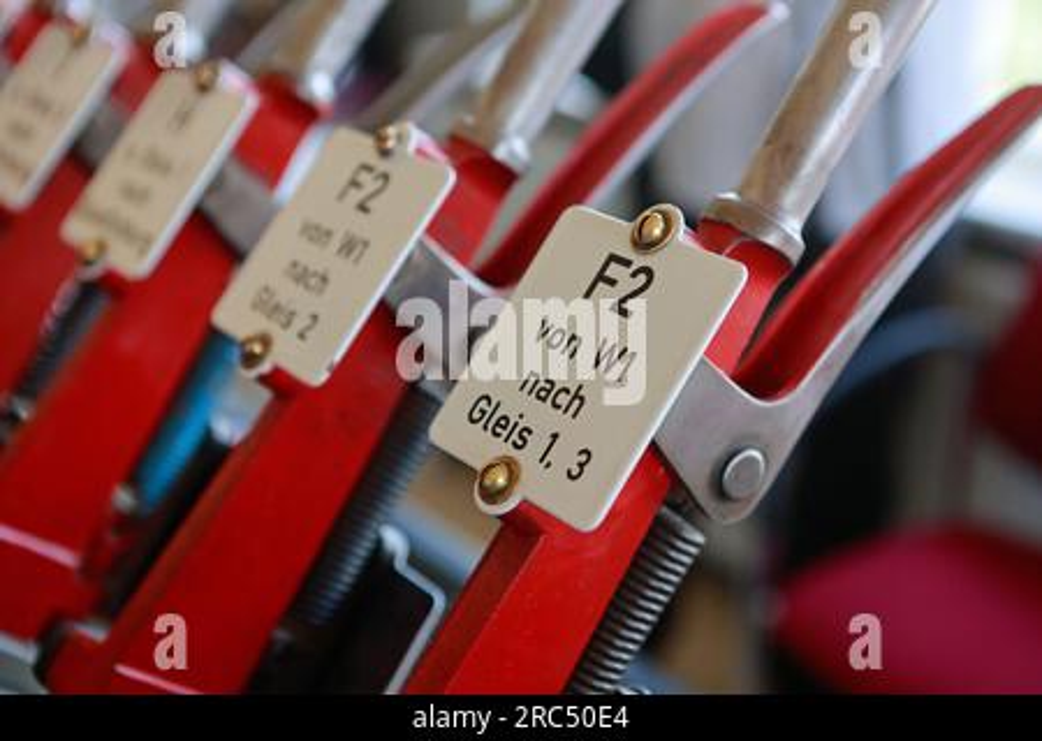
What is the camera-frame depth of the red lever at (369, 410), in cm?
50.3
